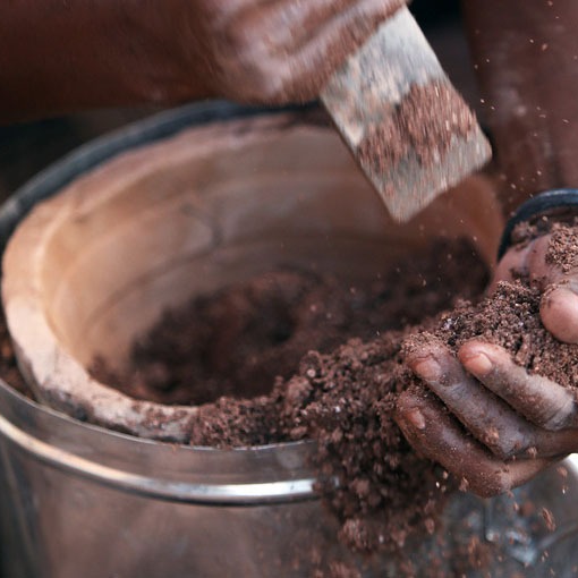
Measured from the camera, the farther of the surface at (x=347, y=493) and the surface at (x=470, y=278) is the surface at (x=470, y=278).
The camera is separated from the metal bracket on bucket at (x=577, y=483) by 52.0 cm.
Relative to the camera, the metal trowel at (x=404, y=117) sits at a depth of 49.8 cm.
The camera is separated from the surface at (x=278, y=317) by 70.0 cm.
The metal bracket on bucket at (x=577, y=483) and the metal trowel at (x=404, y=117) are 15.6 cm apart.
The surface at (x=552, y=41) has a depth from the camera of 59.0 cm.
